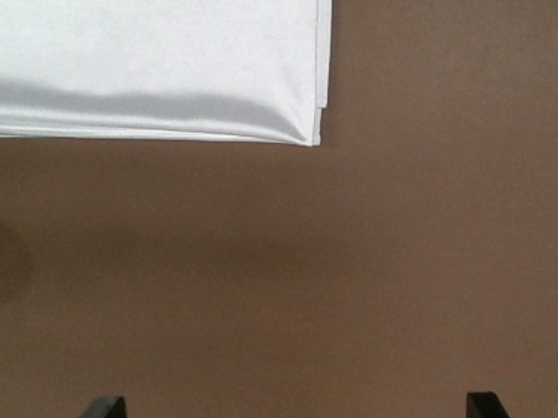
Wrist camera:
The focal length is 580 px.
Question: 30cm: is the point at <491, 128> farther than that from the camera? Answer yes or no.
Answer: Yes

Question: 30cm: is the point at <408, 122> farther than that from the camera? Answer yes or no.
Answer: Yes

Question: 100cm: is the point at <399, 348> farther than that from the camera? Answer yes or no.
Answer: No

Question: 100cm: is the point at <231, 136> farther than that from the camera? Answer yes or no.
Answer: No

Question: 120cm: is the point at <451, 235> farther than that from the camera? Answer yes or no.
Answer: No

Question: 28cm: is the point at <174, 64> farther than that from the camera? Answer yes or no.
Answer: Yes

